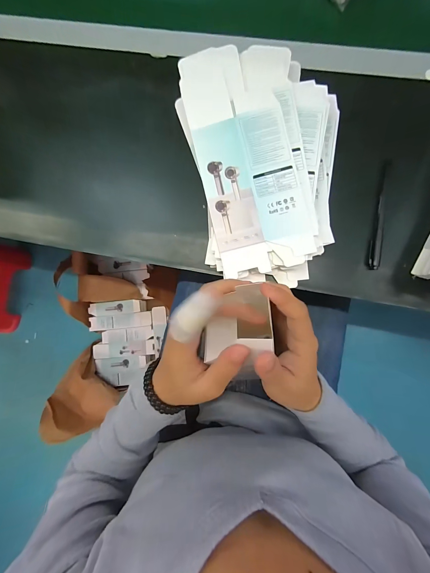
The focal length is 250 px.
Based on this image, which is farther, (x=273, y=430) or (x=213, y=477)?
(x=273, y=430)

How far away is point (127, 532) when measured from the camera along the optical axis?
182 millimetres

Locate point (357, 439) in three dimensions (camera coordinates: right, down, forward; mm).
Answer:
(170, 183, 298)

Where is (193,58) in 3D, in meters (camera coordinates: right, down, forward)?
(-0.029, -0.302, 0.329)

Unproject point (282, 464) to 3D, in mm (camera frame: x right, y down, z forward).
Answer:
(65, 172, 242)

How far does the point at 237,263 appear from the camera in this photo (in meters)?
0.31

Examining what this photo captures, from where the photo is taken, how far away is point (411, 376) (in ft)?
5.37

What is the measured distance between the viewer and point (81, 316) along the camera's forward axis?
41.18 inches

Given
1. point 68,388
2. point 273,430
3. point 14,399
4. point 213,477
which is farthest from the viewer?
point 14,399

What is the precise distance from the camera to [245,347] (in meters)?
0.19

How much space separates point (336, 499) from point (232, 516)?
0.09 meters

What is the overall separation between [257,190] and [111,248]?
49.7 cm

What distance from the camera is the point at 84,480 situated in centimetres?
26.9

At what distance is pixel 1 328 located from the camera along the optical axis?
106.8 cm

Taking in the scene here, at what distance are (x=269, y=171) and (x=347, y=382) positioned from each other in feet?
7.03

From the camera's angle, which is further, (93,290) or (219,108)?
(93,290)

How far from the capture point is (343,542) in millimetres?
182

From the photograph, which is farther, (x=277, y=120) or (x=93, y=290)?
(x=93, y=290)

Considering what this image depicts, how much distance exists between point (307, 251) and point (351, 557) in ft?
0.87

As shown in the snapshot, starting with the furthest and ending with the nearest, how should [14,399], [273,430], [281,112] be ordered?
[14,399], [273,430], [281,112]

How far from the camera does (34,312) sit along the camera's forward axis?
1.23m

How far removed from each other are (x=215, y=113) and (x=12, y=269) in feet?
3.91

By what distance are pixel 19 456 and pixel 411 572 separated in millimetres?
1898
